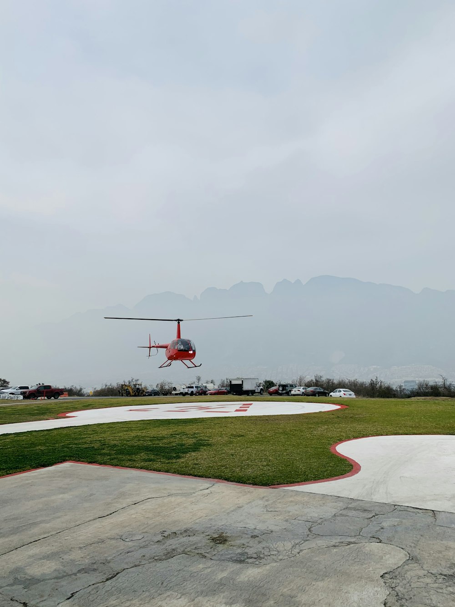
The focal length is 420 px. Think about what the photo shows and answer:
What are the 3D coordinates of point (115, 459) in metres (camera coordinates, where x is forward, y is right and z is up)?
(9.51, -2.51, -3.51)

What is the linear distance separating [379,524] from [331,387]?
57.2 metres

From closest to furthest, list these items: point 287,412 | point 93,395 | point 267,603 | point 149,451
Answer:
1. point 267,603
2. point 149,451
3. point 287,412
4. point 93,395

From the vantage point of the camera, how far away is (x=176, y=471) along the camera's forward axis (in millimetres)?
8258

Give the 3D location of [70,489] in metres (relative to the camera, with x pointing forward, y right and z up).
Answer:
(7.05, -2.61, -3.09)

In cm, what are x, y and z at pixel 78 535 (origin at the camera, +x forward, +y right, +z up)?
(499, -176, -274)

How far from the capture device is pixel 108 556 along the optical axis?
4406 mm

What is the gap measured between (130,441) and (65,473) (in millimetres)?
4048

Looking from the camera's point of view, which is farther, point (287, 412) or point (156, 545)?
point (287, 412)

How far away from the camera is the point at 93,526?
5.29 meters

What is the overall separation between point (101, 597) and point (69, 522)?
2129 millimetres

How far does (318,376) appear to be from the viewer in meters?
67.6

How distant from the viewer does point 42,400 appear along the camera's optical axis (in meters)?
40.0

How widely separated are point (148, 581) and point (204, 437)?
28.9 feet

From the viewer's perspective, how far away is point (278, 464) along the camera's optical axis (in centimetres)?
861

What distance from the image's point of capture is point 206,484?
7.20m

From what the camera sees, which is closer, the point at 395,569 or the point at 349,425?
the point at 395,569

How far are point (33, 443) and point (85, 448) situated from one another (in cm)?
212

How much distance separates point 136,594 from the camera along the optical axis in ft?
11.9

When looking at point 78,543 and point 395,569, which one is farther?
point 78,543

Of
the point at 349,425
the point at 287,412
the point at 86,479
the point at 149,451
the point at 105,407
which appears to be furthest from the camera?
the point at 105,407

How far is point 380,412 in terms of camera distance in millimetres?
20266

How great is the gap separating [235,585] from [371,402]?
25.6 meters
